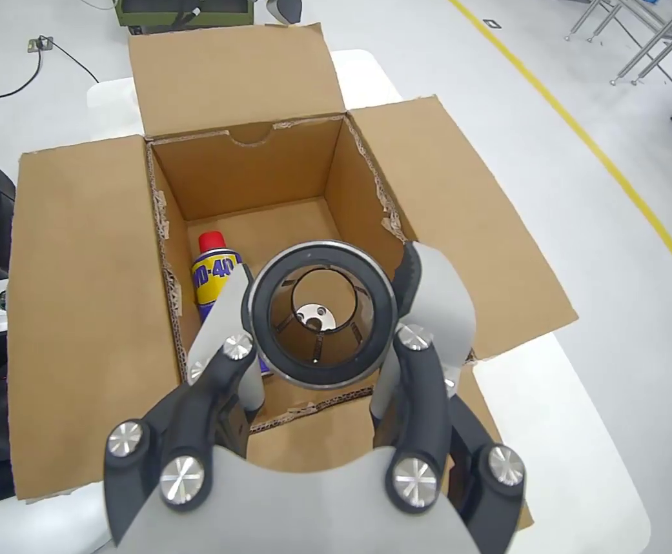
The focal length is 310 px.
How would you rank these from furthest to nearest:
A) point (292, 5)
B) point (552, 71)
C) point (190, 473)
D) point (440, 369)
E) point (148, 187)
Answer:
point (552, 71), point (292, 5), point (148, 187), point (440, 369), point (190, 473)

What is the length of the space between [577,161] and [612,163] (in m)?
0.286

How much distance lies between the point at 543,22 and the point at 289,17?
3.195 meters

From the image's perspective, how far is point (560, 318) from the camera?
0.970ft

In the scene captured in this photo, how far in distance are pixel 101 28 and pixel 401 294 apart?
87.66 inches

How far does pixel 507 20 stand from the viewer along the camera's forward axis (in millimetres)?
2259

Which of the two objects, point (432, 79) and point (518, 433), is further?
point (432, 79)

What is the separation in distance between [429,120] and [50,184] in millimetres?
410

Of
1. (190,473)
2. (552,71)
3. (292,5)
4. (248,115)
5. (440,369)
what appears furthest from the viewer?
(552,71)

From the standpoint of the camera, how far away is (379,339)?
106 millimetres

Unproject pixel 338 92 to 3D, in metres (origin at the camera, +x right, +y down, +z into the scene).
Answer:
(0.002, -0.224, 0.365)

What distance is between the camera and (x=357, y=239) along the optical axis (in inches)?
16.59

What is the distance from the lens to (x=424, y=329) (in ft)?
0.319

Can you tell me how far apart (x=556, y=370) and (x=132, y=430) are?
54.8cm

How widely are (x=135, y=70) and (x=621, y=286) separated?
1.934m

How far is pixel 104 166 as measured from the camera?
272mm

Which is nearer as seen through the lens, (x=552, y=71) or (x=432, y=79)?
(x=432, y=79)

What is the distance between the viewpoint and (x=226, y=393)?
0.260ft

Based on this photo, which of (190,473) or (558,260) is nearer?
(190,473)

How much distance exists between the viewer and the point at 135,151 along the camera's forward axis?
285 millimetres

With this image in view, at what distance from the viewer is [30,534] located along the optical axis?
43.1 centimetres

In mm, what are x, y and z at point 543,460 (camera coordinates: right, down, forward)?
(273, 242, 405)

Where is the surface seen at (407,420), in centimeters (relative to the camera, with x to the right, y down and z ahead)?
(1.6, 3.3, 7.2)
